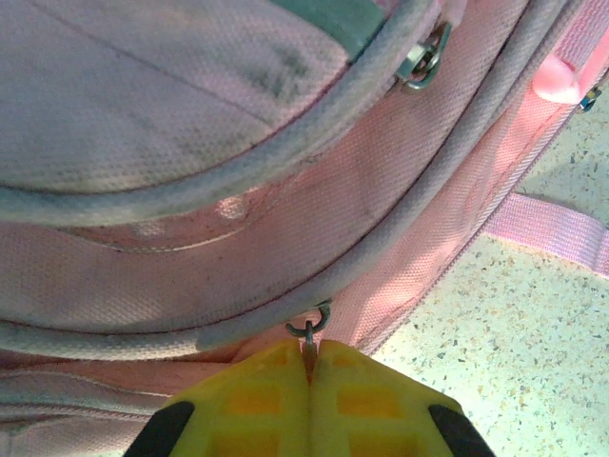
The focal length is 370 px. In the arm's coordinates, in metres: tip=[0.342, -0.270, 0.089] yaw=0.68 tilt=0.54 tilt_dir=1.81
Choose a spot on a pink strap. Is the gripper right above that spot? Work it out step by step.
Pink strap: pixel (527, 221)
Going straight down, the gripper lands at: (268, 305)
Gap right in the image ≈ 0.135 m
Gap up in the image ≈ 0.040 m
Image right, in the arm's axes = (cos(yaw), sin(yaw)) = (cos(0.68), sin(0.68)) = (0.778, 0.629)
Image up, in the arm's axes = (-sin(yaw), cos(yaw)) = (-0.629, 0.778)
Move = gap right × image right + gap up × image up = 0.135 × (0.778, 0.629) + 0.040 × (-0.629, 0.778) = (0.080, 0.116) m
Target = tip + move = (0.342, -0.270) + (0.080, 0.116) = (0.422, -0.154) m
Length of the move = √(0.080² + 0.116²) = 0.141 m
Lined up (within 0.02 m)? 0.141 ≥ 0.02, so no
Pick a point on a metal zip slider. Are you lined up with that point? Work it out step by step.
Metal zip slider: pixel (417, 71)
Going straight down, the gripper lands at: (268, 305)
Gap right in the image ≈ 0.019 m
Gap up in the image ≈ 0.068 m
Image right, in the arm's axes = (cos(yaw), sin(yaw)) = (cos(0.68), sin(0.68)) = (0.778, 0.629)
Image up, in the arm's axes = (-sin(yaw), cos(yaw)) = (-0.629, 0.778)
Move = gap right × image right + gap up × image up = 0.019 × (0.778, 0.629) + 0.068 × (-0.629, 0.778) = (-0.028, 0.065) m
Target = tip + move = (0.342, -0.270) + (-0.028, 0.065) = (0.314, -0.205) m
Length of the move = √((-0.028)² + 0.065²) = 0.071 m
Lined up (within 0.02 m)? 0.071 ≥ 0.02, so no
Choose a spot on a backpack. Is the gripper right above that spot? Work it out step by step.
Backpack: pixel (225, 167)
Going straight down, the gripper lands at: (268, 305)
Gap right in the image ≈ -0.021 m
Gap up in the image ≈ 0.045 m
Image right, in the arm's axes = (cos(yaw), sin(yaw)) = (cos(0.68), sin(0.68)) = (0.778, 0.629)
Image up, in the arm's axes = (-sin(yaw), cos(yaw)) = (-0.629, 0.778)
Move = gap right × image right + gap up × image up = -0.021 × (0.778, 0.629) + 0.045 × (-0.629, 0.778) = (-0.045, 0.022) m
Target = tip + move = (0.342, -0.270) + (-0.045, 0.022) = (0.297, -0.248) m
Length of the move = √((-0.045)² + 0.022²) = 0.050 m
Lined up (within 0.02 m)? 0.050 ≥ 0.02, so no
